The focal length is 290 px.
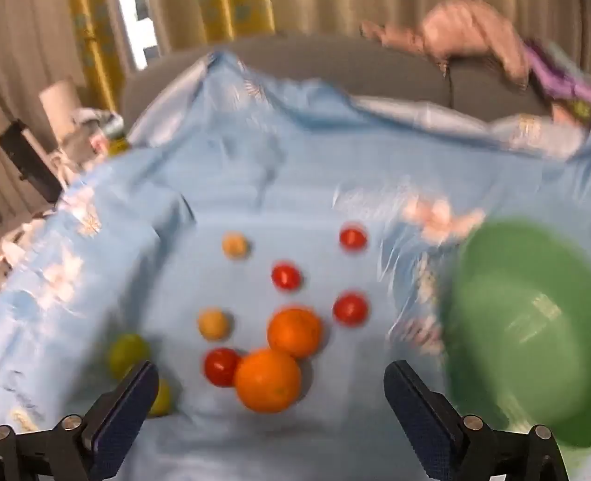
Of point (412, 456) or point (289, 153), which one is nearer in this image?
point (412, 456)

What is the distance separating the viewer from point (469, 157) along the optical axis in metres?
0.454

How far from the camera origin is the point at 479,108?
46.3 centimetres

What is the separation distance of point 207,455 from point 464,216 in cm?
37.7

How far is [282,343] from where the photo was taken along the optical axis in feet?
0.653

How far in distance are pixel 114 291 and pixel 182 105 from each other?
45.7cm

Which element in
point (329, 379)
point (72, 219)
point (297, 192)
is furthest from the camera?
point (72, 219)

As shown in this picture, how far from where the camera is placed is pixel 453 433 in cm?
5.8

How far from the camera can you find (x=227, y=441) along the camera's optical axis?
0.159 meters

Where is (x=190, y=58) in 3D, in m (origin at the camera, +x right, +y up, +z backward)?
(-0.230, 0.437, -0.542)

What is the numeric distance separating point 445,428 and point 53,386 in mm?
325

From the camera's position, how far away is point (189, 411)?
0.596ft

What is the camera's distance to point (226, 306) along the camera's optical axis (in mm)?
259

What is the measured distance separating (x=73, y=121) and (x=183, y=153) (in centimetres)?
43.2

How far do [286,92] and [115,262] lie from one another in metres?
0.412

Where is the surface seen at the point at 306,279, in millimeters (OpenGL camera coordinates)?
(11, -38, -279)

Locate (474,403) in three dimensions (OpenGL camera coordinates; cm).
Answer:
(10.6, -8.7, -12.0)

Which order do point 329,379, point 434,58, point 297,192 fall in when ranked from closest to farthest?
point 329,379 → point 297,192 → point 434,58

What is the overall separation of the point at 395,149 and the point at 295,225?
10.78 inches

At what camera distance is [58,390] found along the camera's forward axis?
0.181 meters

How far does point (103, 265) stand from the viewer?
0.305 metres

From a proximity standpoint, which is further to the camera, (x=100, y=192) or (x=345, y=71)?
(x=345, y=71)

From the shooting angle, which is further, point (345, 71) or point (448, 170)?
point (345, 71)
